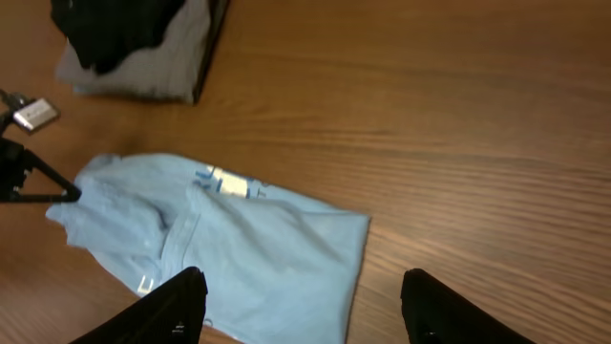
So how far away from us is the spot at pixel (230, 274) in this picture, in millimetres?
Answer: 394
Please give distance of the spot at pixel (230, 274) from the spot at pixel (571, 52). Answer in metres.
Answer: 0.484
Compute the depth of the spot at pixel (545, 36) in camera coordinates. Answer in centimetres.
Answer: 36.6
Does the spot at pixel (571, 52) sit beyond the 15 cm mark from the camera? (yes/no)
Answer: Yes.
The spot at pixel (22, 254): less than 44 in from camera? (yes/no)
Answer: Yes.
